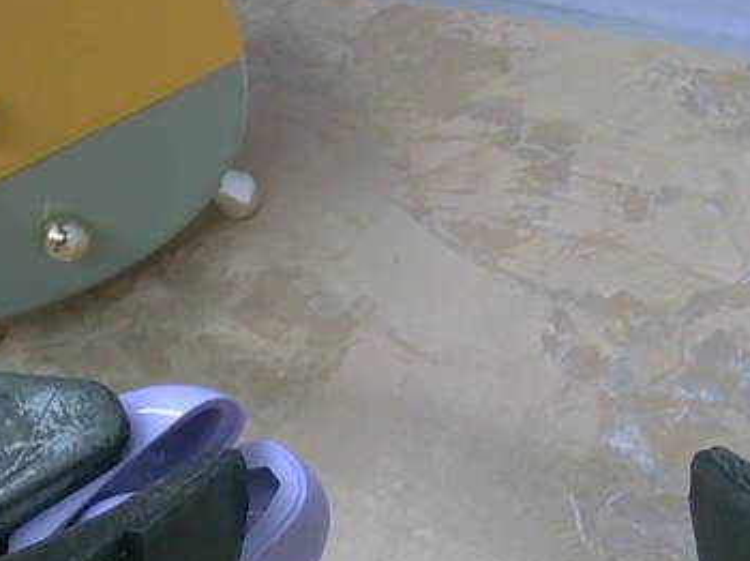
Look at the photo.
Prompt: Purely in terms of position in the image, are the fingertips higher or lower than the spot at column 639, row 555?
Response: Higher.

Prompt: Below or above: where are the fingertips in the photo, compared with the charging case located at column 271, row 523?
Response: Above.

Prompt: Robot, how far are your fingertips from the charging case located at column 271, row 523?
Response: 3.6 cm.

